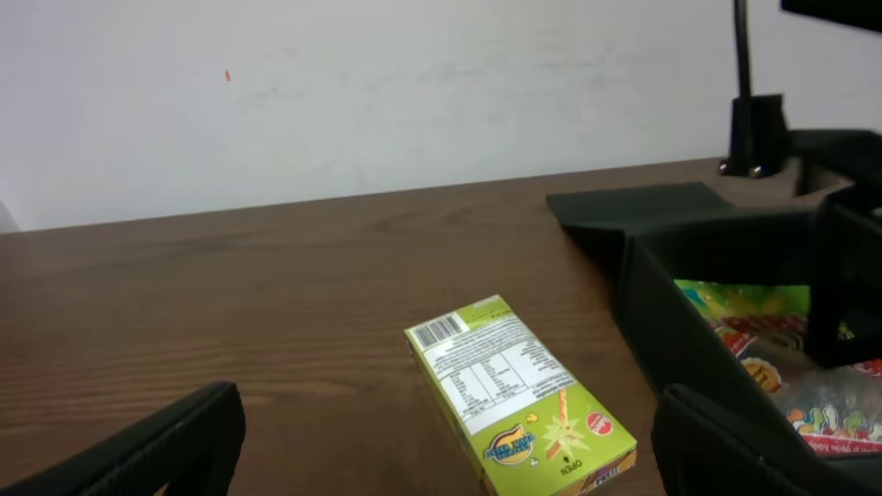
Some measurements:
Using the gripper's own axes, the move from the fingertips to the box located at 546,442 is 5.5 centimetres to the right, 12.9 centimetres down and 10.0 centimetres forward.
